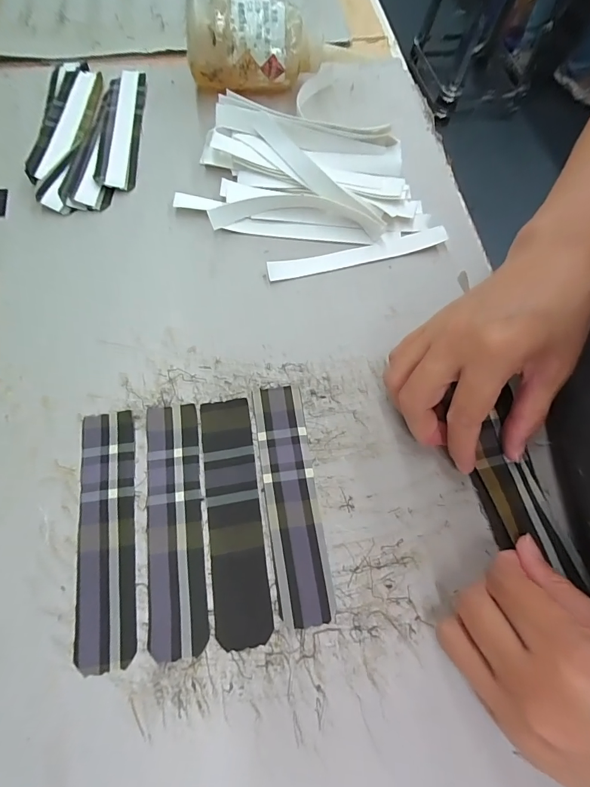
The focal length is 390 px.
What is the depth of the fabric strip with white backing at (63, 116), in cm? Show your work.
Edges: (72, 64), (34, 184)
Actual size ≈ 11.0 cm
Apparent size = √((72 − 34)² + (184 − 64)²) = 126 px
Distance = focal length × actual size / apparent size = 390 × 11.0 / 126 = 34.0 cm
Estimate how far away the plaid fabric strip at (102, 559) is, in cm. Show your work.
Edges: (105, 413), (105, 672)
Actual size ≈ 15.2 cm
Apparent size = 672 − 413 = 259 px
Distance = focal length × actual size / apparent size = 390 × 15.2 / 259 = 22.9 cm
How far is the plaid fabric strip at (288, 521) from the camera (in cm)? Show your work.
Edges: (278, 386), (309, 627)
Actual size ≈ 14.9 cm
Apparent size = √((309 − 278)² + (627 − 386)²) = 243 px
Distance = focal length × actual size / apparent size = 390 × 14.9 / 243 = 23.9 cm
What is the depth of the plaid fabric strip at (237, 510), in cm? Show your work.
Edges: (221, 402), (246, 648)
Actual size ≈ 14.9 cm
Apparent size = √((246 − 221)² + (648 − 402)²) = 247 px
Distance = focal length × actual size / apparent size = 390 × 14.9 / 247 = 23.5 cm
